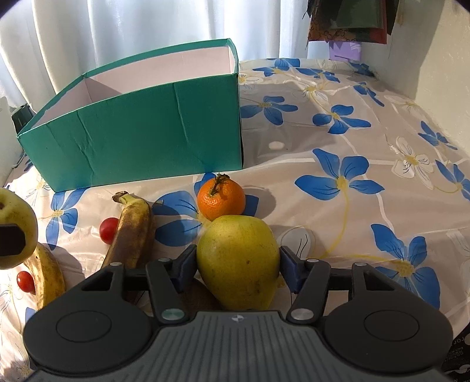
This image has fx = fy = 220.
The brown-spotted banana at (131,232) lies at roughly 0.164 m from the camera.
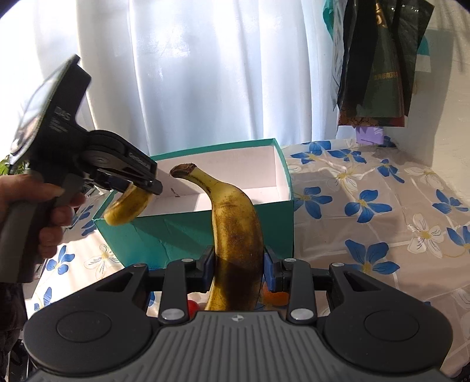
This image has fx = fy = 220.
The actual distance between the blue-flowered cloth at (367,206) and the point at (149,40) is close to 0.635 m.
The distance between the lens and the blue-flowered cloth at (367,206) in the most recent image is 0.367 m.
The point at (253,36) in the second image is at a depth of 0.468 m.
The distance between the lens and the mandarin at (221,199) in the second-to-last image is 0.177 m.
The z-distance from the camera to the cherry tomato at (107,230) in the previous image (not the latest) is 0.179 m.
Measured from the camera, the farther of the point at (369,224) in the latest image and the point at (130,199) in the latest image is the point at (369,224) in the latest image.
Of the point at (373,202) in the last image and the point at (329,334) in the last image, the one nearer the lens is the point at (329,334) in the last image.
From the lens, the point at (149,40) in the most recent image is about 0.424 m away.
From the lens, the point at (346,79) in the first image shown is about 0.428 m away.
